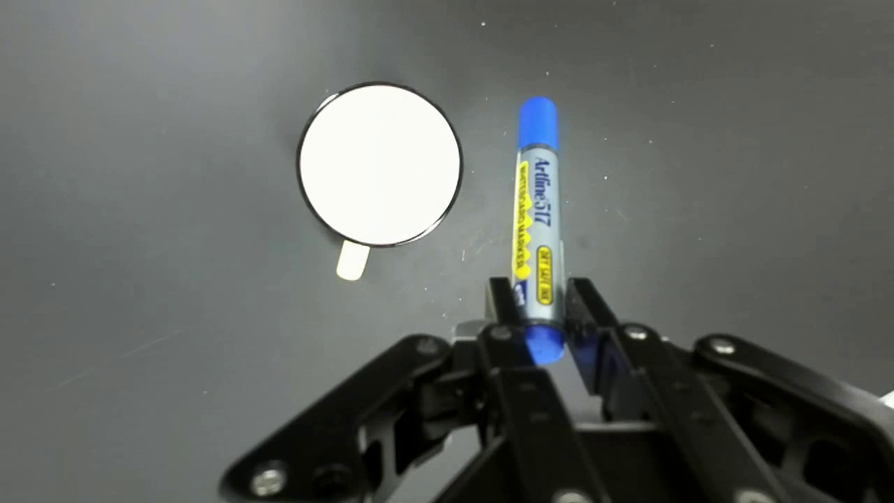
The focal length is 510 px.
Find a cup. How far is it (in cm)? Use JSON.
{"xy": [381, 164], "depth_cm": 29.2}
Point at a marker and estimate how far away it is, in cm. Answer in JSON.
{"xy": [538, 203], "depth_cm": 20.0}
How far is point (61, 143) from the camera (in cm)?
34.3
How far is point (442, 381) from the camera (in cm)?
11.7
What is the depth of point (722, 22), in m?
0.396
